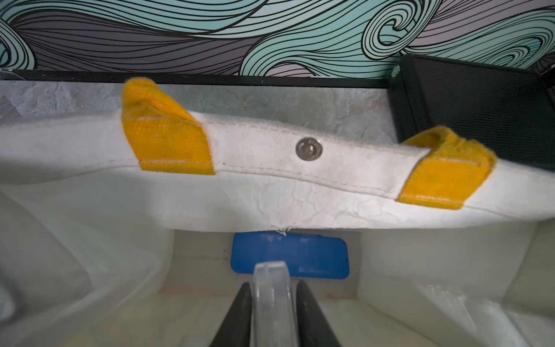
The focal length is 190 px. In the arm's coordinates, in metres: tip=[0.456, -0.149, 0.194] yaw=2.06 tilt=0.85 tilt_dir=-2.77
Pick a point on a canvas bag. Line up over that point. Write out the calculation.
Canvas bag: at (270, 191)
Where the gripper would land: (274, 287)
Error right in the picture ≈ -0.002 m
Error up in the picture ≈ 0.046 m
Picture right, in the arm's axes = (cos(yaw), sin(yaw)) = (cos(2.06), sin(2.06)) = (-0.470, 0.883)
Picture up, in the arm's axes = (-sin(yaw), cos(yaw)) = (-0.883, -0.470)
Move = error right × picture right + error up × picture up = -0.002 × (-0.470, 0.883) + 0.046 × (-0.883, -0.470) = (-0.040, -0.023) m
New position = tip + move = (0.456, -0.149) + (-0.040, -0.023) = (0.416, -0.172) m
Length of the move = √((-0.040)² + (-0.023)²) = 0.046 m
Lined up before the move (within 0.02 m)? 0.046 ≥ 0.02, so no
